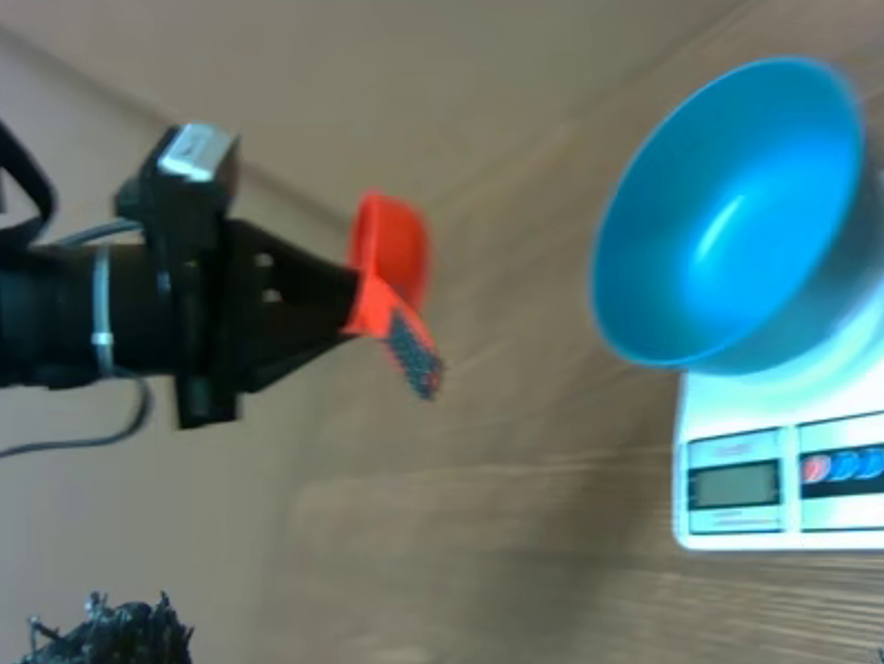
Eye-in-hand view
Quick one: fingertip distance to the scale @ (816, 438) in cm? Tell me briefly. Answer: Around 30.3 centimeters, I'd say.
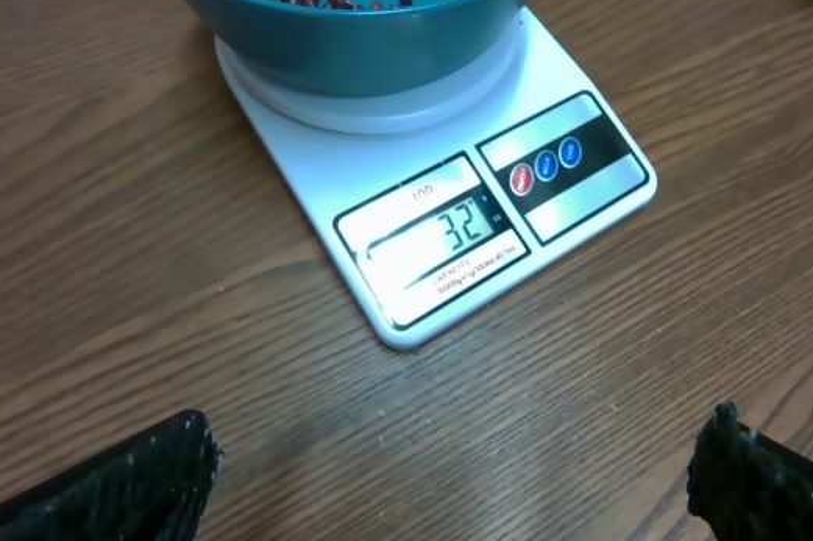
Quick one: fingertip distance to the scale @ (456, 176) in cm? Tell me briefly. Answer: Around 14.8 centimeters, I'd say.
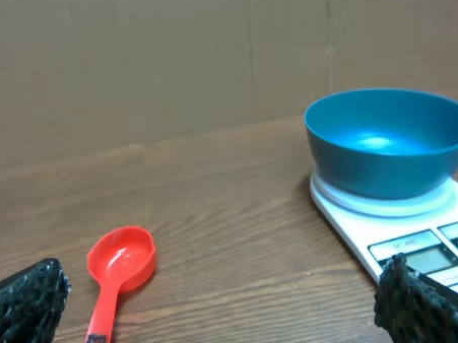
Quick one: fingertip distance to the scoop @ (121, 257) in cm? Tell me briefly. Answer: Around 27.1 centimeters, I'd say.
